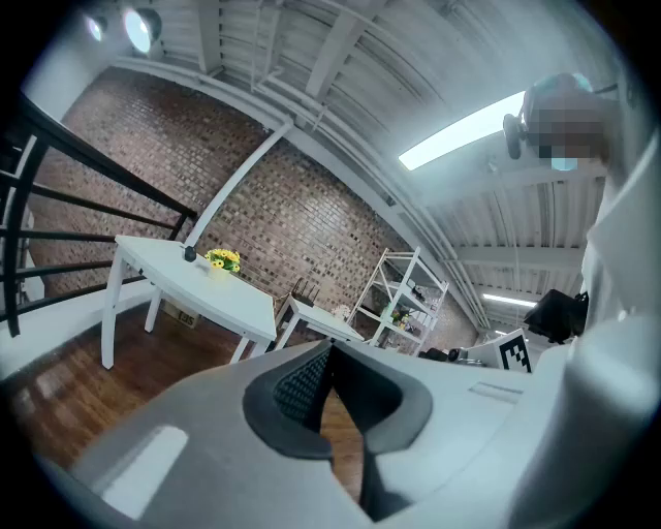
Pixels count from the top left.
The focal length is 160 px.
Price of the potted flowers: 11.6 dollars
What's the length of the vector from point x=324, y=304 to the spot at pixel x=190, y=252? 1.57 m
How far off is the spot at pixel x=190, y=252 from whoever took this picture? 0.69 m
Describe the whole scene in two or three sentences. This is a wide, fisheye view of an indoor room with a brick wall, a wooden floor and a white ceiling with exposed beams and pipes. White tables and a white shelf stand along the wall, and a pot of yellow flowers sits on one of the tables. A person wearing white is on the right, with their face blurred out, and black railings are on the left.
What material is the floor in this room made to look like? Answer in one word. Wood
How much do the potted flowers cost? The potted flowers cost 11.6 dollars.
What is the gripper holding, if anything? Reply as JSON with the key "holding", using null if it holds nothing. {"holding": null}
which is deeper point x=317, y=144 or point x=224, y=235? point x=317, y=144
